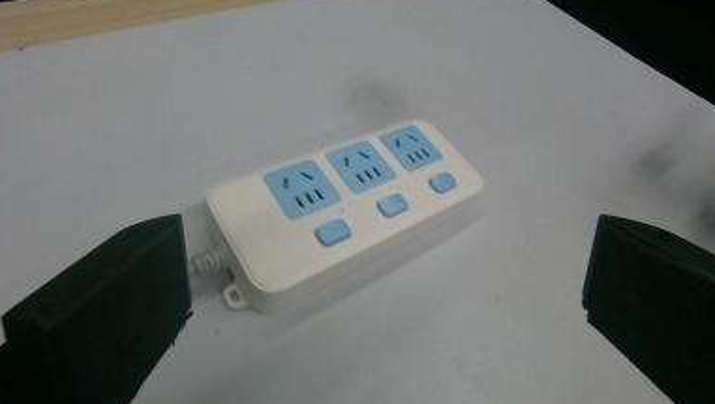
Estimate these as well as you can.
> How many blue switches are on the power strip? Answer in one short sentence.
There are three blue switches on it.
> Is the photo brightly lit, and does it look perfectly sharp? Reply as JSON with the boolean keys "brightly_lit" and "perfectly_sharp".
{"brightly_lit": false, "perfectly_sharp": false}
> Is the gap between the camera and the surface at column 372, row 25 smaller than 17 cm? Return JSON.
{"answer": false}
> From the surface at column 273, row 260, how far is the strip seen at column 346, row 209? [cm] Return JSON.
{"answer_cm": 5.1}
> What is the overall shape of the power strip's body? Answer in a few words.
A long rectangle with rounded corners
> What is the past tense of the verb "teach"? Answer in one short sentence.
The past tense of "teach" is "taught".
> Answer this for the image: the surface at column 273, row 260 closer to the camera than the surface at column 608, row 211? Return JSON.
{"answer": true}
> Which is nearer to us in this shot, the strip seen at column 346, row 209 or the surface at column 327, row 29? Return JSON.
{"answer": "strip seen at column 346, row 209"}
